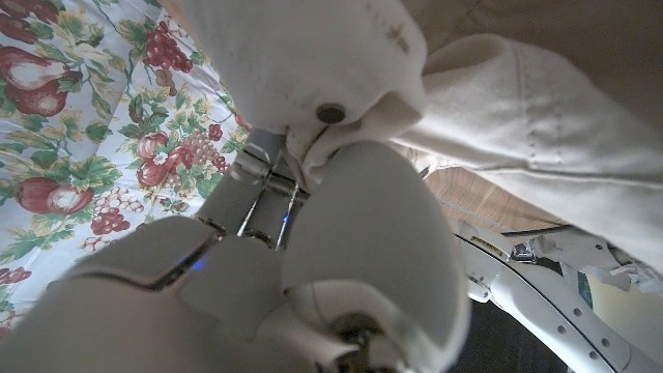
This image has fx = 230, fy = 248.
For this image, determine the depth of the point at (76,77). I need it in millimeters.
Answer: 392 mm.
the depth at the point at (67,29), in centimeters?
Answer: 37.0 cm.
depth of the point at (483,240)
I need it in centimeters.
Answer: 29.6 cm.
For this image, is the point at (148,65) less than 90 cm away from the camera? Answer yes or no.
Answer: Yes.
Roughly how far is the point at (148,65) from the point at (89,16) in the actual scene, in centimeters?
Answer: 9.2 cm.
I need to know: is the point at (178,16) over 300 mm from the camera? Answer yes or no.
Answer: Yes.
